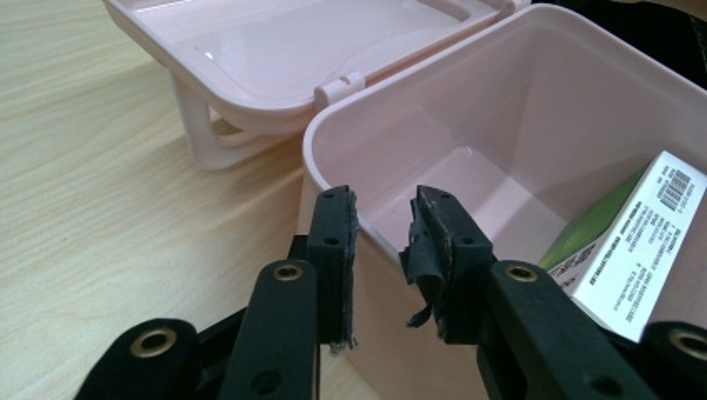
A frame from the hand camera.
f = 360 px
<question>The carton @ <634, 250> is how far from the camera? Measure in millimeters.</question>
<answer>The carton @ <634, 250> sits about 166 millimeters away.</answer>
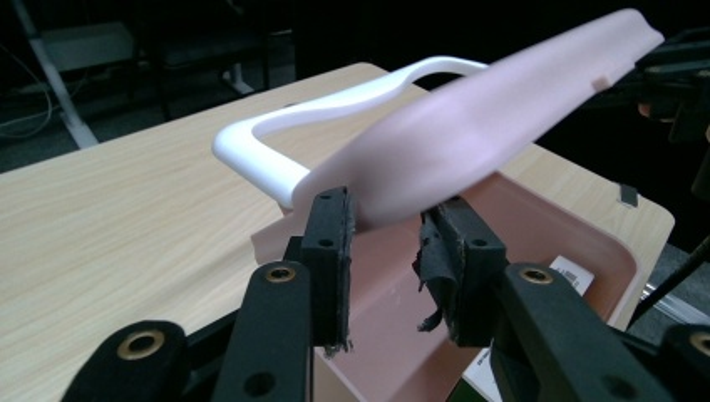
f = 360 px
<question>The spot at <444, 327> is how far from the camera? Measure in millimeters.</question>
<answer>The spot at <444, 327> sits about 338 millimeters away.</answer>
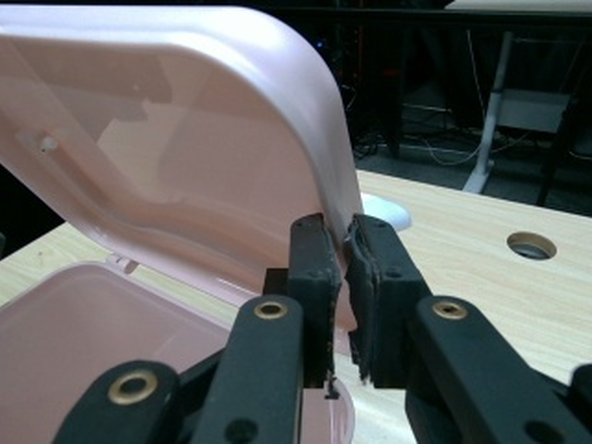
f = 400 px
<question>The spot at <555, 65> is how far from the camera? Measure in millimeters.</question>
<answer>The spot at <555, 65> sits about 1520 millimeters away.</answer>
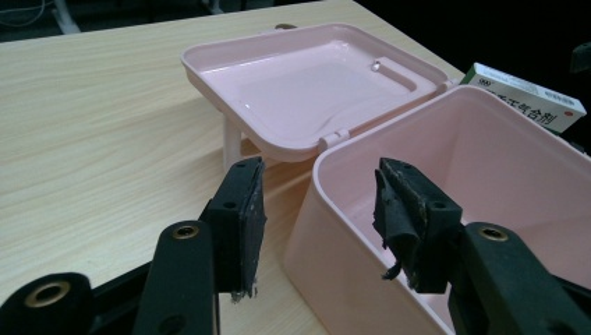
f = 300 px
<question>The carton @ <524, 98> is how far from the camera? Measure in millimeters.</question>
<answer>The carton @ <524, 98> sits about 377 millimeters away.</answer>
